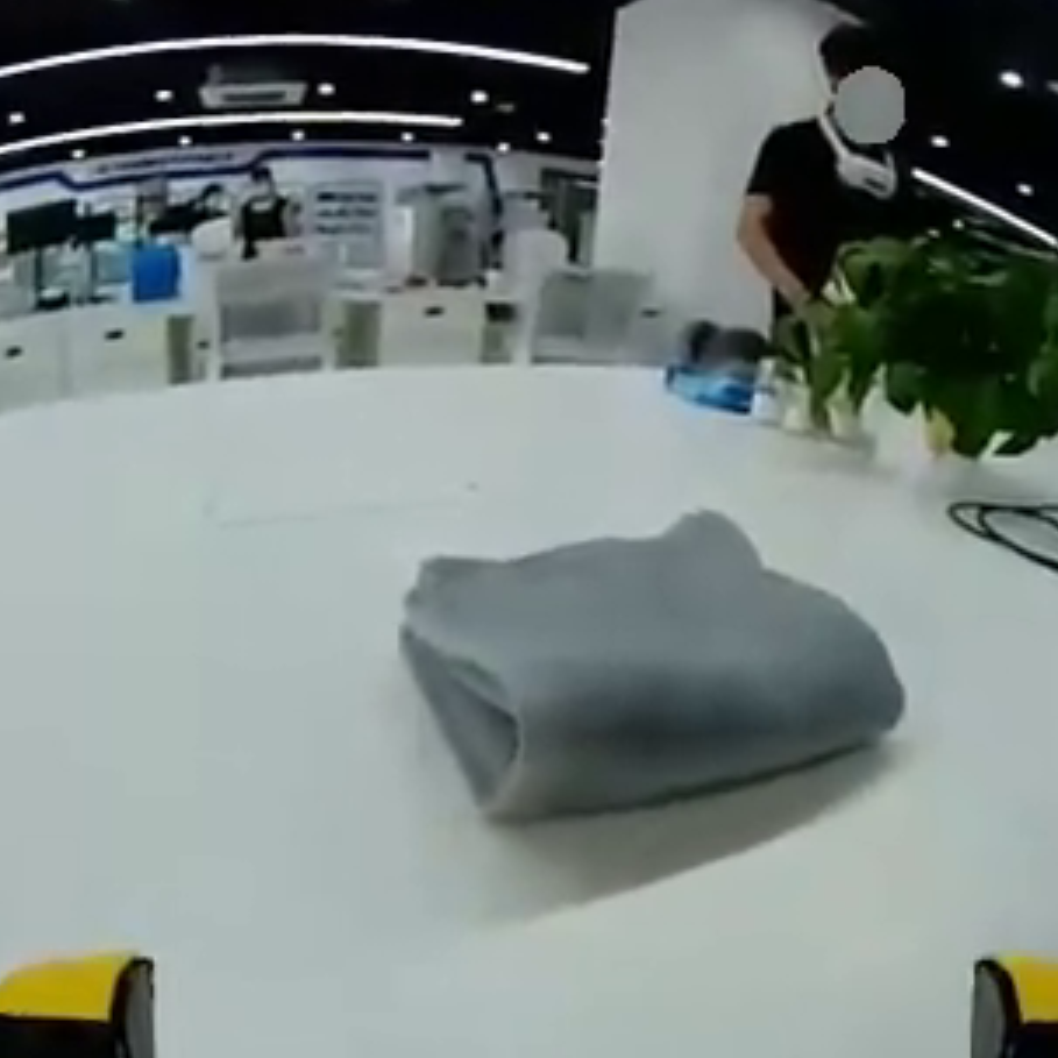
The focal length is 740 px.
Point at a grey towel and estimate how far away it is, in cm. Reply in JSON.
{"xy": [640, 665], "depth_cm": 25.7}
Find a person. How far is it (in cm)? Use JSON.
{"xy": [815, 186], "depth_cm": 144.0}
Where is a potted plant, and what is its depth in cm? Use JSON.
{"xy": [954, 336], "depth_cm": 66.4}
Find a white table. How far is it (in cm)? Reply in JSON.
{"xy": [29, 693], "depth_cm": 28.3}
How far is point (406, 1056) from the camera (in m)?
0.17
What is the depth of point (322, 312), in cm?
245.6
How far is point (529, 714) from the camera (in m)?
0.23
